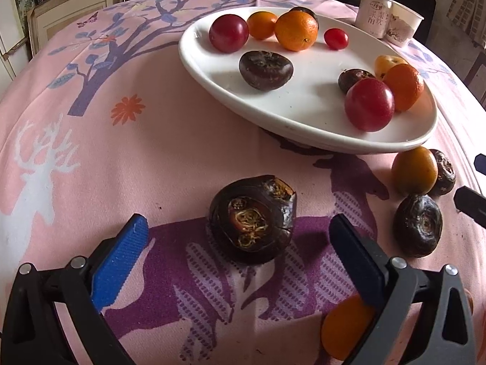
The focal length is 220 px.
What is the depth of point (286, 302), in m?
0.091
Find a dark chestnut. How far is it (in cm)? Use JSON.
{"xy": [253, 211], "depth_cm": 9.8}
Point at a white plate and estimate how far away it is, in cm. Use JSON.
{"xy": [305, 111], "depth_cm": 15.6}
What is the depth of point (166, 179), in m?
0.129
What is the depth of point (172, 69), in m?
0.195
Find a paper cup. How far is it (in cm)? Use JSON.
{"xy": [403, 23], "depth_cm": 26.3}
